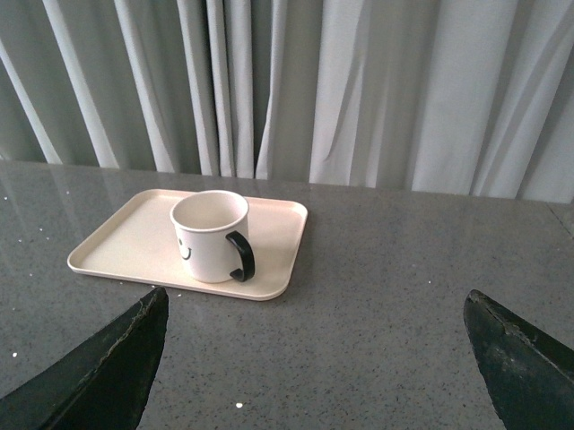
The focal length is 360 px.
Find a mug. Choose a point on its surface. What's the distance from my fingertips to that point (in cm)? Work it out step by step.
Where the fingertips would meet: pixel (315, 299), depth ~ 10.0 cm
Mug: pixel (208, 219), depth ~ 48.0 cm
Ahead = object depth - fingertip depth = 48.0 - 10.0 = 38.0 cm
Right of the fingertips ~ -11.3 cm
Down from the fingertips ~ -2.3 cm
Total distance = sqrt(ahead**2 + right**2 + down**2) = sqrt(38.0**2 + (-11.3)**2 + (-2.3)**2) = 39.7 cm
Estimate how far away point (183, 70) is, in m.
0.63
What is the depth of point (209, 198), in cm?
47.0
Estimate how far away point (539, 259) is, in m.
0.49
